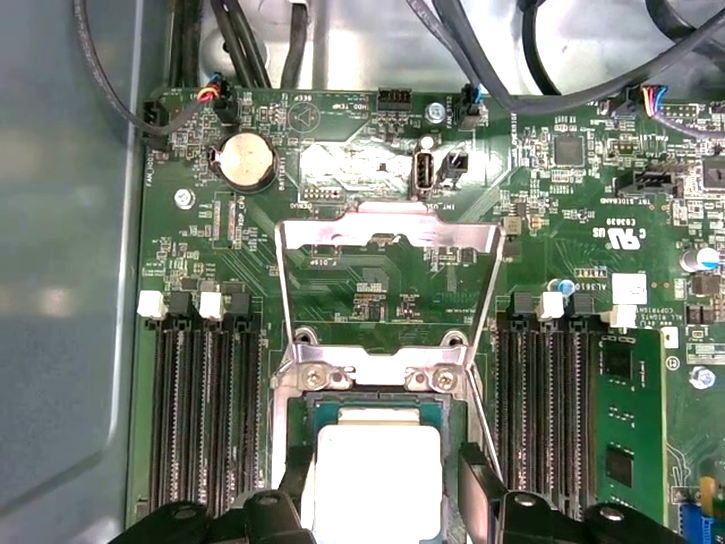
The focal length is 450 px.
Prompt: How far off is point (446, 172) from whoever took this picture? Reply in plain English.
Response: The z-distance from the camera to point (446, 172) is 6.5 inches.

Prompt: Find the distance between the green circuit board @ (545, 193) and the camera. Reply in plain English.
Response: The green circuit board @ (545, 193) sits 6.7 inches from the camera.

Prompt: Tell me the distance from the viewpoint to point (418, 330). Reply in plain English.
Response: The range from the camera to point (418, 330) is 6.5 inches.

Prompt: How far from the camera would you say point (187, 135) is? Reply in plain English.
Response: Judging by eye, point (187, 135) is 6.7 inches from the camera.

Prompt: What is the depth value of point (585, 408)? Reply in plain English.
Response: From where the picture was taken, point (585, 408) is about 6.3 inches away.

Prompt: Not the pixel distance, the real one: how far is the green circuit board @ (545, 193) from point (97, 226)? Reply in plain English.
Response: The Euclidean distance from the green circuit board @ (545, 193) to point (97, 226) measures 6.3 inches.

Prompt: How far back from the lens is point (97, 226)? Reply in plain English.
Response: Measured from the camera, point (97, 226) is 5.7 inches away.

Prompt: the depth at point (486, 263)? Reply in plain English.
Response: The camera is separated from point (486, 263) by 6.6 inches.

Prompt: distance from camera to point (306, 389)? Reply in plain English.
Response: The camera is separated from point (306, 389) by 6.3 inches.

